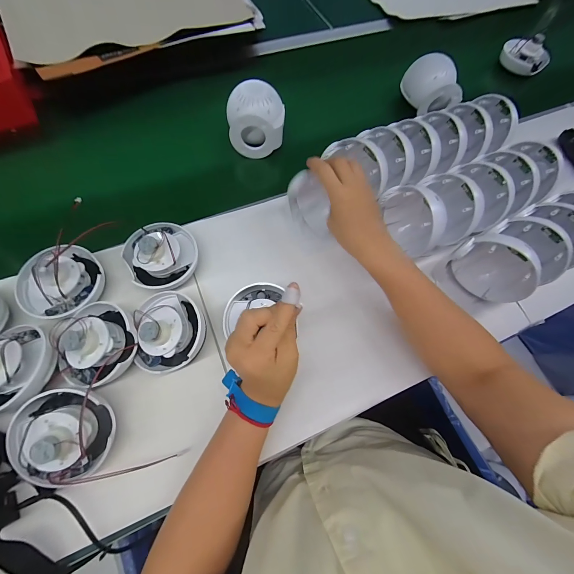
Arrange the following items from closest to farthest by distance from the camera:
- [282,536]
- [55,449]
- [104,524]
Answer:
[282,536] < [55,449] < [104,524]

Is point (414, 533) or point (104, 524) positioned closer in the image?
point (414, 533)

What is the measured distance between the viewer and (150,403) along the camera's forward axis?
37.4cm

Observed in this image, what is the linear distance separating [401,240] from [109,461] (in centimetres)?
52.9

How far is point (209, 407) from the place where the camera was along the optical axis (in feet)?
1.272

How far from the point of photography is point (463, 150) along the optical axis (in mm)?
467

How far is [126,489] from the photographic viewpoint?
365mm

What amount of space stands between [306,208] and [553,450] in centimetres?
39.3

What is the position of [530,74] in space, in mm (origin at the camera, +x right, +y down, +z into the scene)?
(589, -514, 676)

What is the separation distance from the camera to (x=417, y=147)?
0.473m

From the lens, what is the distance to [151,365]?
1.243 ft

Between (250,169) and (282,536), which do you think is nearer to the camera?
(282,536)

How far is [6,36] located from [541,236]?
96.7 cm

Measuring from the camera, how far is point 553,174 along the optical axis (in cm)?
44.6

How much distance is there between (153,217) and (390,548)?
32.52 inches

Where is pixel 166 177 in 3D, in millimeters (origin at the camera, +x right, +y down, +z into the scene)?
(-330, -301, 768)

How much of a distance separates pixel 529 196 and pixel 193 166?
0.752 metres

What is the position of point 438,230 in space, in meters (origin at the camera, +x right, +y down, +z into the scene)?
(0.219, -0.082, 0.406)

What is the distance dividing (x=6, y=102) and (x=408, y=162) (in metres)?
0.701

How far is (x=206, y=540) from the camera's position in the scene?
282 mm

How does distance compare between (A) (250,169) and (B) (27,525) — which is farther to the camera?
(A) (250,169)

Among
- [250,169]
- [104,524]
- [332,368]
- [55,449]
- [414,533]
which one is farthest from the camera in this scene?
[250,169]

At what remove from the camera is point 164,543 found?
28.5 cm
